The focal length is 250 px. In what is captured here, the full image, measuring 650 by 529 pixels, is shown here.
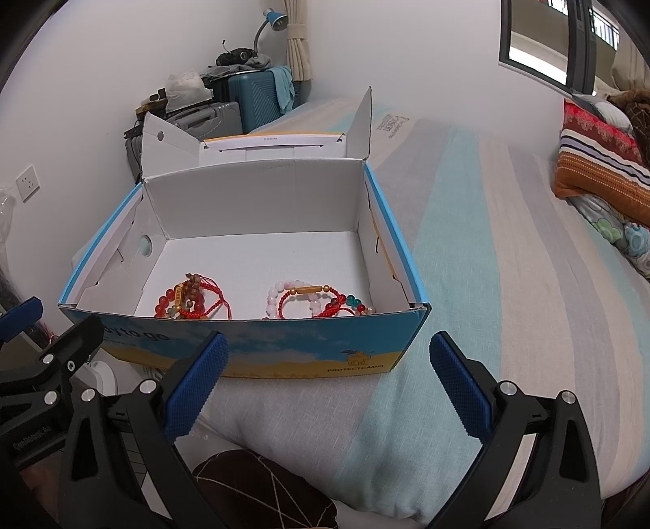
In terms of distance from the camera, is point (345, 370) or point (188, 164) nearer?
point (345, 370)

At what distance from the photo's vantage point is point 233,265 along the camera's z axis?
1.088 feet

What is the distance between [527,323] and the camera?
263 millimetres

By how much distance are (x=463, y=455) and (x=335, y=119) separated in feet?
3.645

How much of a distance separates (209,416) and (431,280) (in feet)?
1.052

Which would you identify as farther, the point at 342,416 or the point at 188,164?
the point at 188,164

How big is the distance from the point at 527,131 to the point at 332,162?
1.195 m

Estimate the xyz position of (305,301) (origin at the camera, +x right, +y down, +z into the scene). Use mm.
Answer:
(-31, 42, 293)

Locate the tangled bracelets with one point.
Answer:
[191,303]

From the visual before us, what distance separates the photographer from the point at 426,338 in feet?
0.853

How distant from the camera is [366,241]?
1.058ft

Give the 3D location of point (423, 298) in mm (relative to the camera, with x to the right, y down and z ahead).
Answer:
(61, 21, 158)

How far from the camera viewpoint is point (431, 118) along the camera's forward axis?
1.005 metres

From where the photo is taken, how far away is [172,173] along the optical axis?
28.8 centimetres

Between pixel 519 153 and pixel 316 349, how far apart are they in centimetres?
121.9

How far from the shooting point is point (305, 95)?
119.1cm

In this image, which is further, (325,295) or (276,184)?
(276,184)

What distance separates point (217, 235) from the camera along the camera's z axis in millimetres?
373

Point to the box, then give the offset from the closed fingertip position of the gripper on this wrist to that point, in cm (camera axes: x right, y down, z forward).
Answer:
[260, 350], offset (-5.4, 2.7, 4.7)
